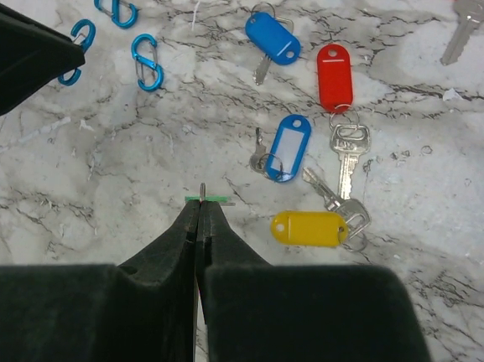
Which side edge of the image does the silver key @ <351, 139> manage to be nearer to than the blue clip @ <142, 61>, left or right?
right
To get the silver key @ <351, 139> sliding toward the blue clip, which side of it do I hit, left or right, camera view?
right
